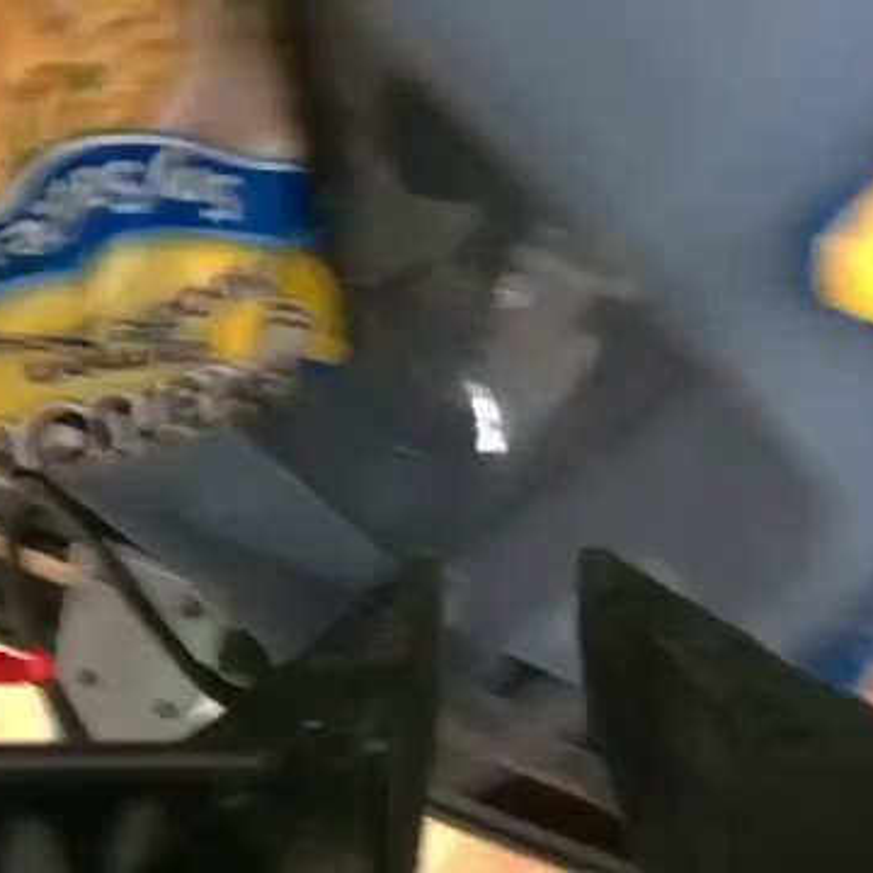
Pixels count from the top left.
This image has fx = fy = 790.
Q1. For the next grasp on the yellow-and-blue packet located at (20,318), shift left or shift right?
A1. Left!

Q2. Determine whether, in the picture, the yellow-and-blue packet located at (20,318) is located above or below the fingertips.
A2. The yellow-and-blue packet located at (20,318) appears above the fingertips in the picture.

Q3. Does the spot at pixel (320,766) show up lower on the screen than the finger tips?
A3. Yes.

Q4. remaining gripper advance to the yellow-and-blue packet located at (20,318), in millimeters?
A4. 27 millimeters in the pointing direction.

